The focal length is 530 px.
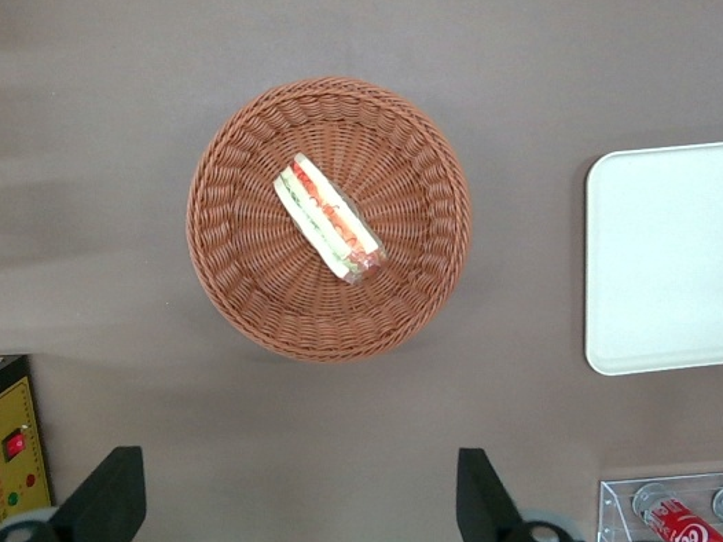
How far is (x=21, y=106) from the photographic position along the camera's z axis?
55.9 cm

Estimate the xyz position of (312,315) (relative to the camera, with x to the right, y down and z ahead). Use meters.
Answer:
(-0.056, 0.051, 0.607)

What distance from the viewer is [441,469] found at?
2.193ft

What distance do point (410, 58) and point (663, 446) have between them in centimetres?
57.1

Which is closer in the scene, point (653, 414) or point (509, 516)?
point (509, 516)

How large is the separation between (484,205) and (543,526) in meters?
0.532

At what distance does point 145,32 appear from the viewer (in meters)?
0.554

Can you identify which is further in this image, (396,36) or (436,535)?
(436,535)

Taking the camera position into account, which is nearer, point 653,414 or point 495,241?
point 495,241

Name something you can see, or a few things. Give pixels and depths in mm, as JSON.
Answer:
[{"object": "basket", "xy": [237, 270], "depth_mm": 589}]

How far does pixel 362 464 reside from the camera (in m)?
0.660

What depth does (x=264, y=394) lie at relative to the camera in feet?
2.083

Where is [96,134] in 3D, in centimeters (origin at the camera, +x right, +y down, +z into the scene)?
(-28.6, -14.8, 56.9)

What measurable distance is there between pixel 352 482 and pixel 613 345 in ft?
1.188

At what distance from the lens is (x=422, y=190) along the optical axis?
1.934ft

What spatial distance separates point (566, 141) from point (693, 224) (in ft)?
0.602

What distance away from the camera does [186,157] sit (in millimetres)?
580

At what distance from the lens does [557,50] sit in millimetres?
587
